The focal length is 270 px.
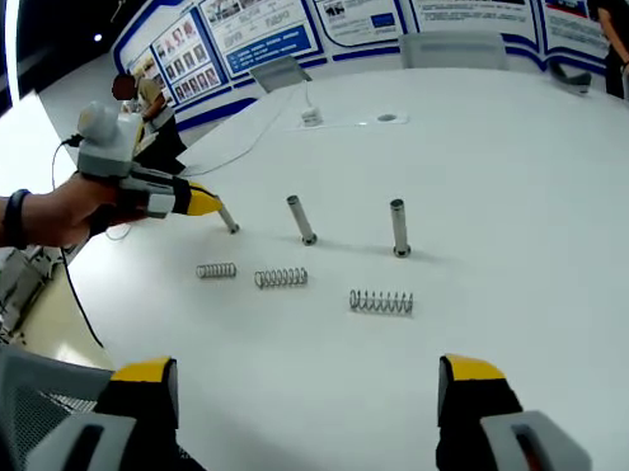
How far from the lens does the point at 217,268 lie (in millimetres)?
293

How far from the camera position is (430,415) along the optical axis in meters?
0.132

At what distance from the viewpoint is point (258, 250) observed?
306 millimetres

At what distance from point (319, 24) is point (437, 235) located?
7.598 feet

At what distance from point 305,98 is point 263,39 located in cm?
191.3

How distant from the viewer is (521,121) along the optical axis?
0.360 metres

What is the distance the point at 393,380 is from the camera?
6.31 inches

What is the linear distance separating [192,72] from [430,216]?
11.544 ft

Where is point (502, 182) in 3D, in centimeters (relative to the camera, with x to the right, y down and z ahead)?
(23.1, -6.5, 26.5)

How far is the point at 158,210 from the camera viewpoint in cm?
25.0

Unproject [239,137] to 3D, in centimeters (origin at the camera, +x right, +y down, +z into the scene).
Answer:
(-20.8, -27.3, 69.1)

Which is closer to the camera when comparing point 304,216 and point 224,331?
point 224,331

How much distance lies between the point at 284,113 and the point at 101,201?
2.084ft

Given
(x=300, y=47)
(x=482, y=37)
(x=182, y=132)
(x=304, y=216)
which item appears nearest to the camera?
(x=304, y=216)

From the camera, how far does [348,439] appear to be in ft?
0.448

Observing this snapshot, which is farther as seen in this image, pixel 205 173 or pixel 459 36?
pixel 459 36

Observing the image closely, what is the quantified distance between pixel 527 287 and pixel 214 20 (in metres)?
3.188

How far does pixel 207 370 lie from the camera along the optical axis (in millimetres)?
204

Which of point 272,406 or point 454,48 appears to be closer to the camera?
point 272,406

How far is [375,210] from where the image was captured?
11.69 inches

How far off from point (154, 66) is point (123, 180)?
4068 mm

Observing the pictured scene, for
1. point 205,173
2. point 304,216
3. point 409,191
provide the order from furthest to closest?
point 205,173
point 409,191
point 304,216

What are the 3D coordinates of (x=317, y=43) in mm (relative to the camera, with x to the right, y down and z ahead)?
(31, -1663, 1887)
